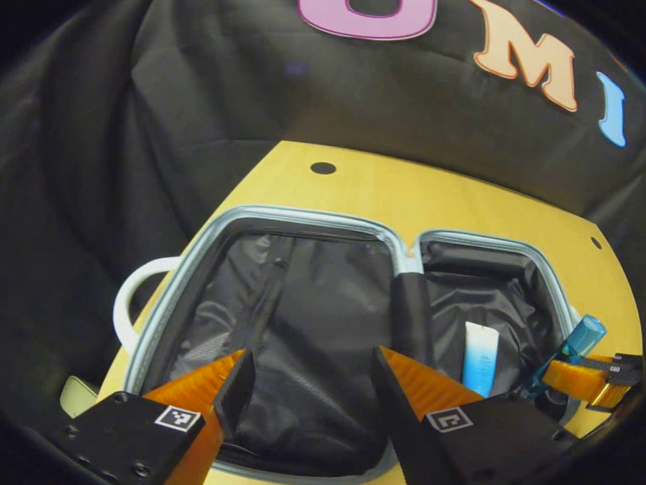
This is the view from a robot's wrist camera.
What is the true 3D distance from pixel (477, 163) to the suitcase at pixel (235, 220)? A rough figure will do. Just about 582 mm.
Pixel (398, 403): less than 50 mm from camera? Write 1 for yes and 0 for no. 0
Checking: how far is the suitcase at pixel (235, 220) from my camera right now? A rough figure will do. The camera is 301 mm from the suitcase at pixel (235, 220).
How far is pixel (220, 224) located from pixel (371, 239)? A rough figure will do. Just about 181 mm.
Pixel (220, 224): less than 500 mm from camera? Write 1 for yes and 0 for no. 1
I'd like to know the distance between pixel (134, 134) and pixel (398, 403). A rough figure will do. roughly 763 mm
How big is the depth gap between pixel (477, 163) and pixel (387, 78)? A rough figure will do. About 114 mm further away.
